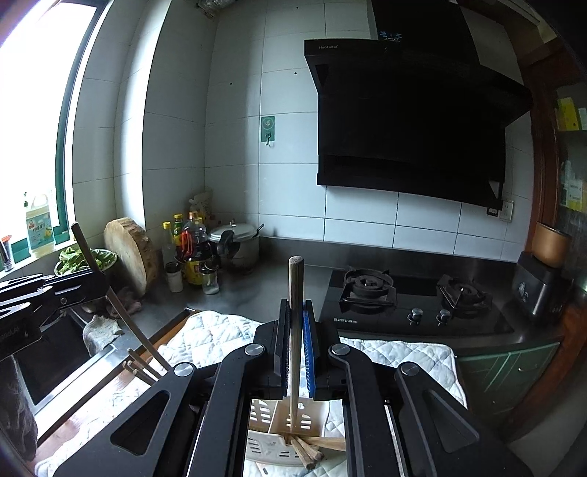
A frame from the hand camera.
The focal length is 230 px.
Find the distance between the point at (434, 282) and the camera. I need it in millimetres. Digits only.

884

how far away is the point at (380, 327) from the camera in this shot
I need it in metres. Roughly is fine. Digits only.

0.62

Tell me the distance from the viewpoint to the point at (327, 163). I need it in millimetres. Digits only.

872

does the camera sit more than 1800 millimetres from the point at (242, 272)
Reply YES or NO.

NO

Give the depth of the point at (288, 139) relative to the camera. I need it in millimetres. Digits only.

950

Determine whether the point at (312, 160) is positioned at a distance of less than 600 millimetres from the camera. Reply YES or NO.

NO

